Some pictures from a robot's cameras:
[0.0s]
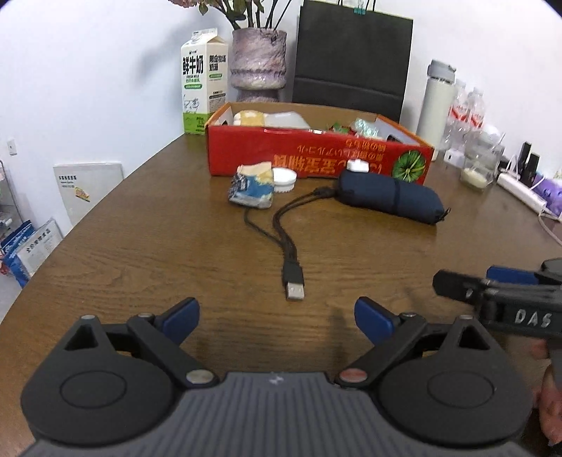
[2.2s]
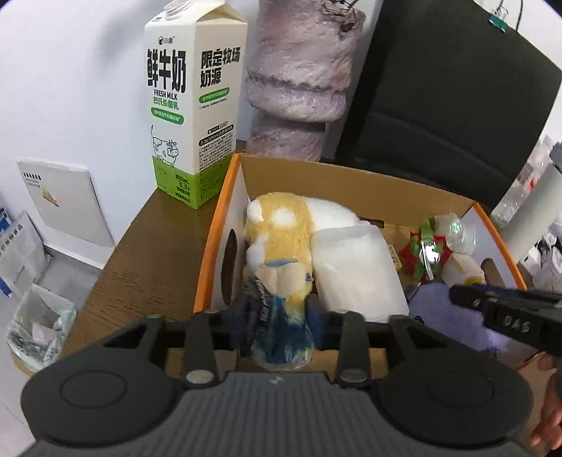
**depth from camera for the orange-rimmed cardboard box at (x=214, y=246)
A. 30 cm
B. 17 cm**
B.

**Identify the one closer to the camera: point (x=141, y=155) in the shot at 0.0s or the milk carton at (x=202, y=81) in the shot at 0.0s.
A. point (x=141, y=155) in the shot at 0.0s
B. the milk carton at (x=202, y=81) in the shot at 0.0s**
B.

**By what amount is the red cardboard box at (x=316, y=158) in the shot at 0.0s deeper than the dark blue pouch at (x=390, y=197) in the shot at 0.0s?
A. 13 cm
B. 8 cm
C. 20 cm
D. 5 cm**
D.

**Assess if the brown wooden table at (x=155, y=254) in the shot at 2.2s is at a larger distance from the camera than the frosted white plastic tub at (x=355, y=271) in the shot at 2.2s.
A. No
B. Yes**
B.

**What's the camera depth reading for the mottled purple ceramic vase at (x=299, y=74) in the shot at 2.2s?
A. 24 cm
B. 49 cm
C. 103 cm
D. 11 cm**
A.

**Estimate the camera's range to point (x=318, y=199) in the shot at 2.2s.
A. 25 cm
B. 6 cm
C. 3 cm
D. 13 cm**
A.

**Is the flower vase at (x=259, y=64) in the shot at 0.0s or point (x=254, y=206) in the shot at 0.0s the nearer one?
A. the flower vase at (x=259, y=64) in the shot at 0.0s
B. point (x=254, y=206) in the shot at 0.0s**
B.

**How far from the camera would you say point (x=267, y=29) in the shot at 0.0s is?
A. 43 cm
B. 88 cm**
A.

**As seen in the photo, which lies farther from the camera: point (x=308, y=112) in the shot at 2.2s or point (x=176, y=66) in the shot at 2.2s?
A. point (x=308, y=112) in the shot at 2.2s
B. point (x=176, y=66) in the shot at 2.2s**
A.

